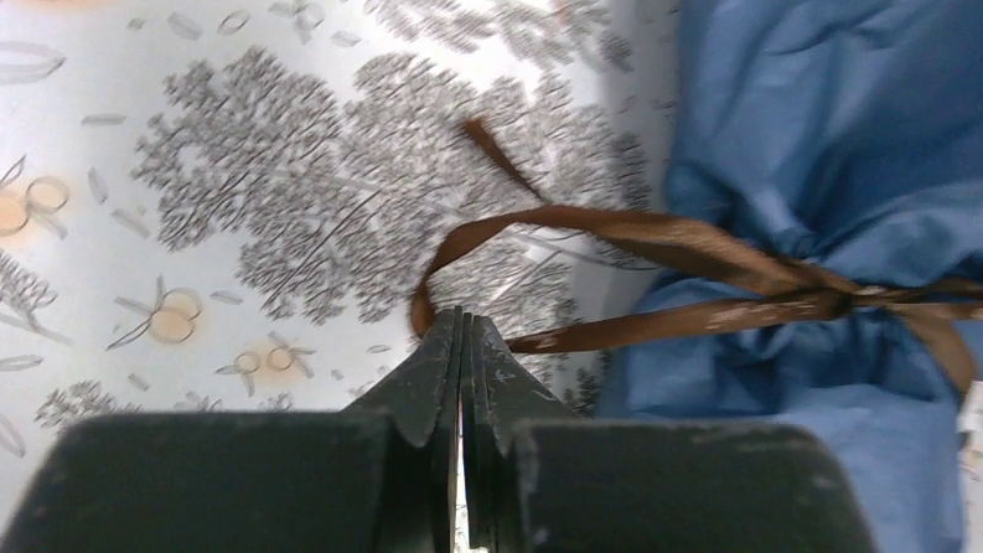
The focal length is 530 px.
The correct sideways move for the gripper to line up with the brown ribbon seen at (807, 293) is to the right.
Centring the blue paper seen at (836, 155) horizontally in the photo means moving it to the left.
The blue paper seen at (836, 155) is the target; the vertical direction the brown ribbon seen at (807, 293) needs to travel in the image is up.
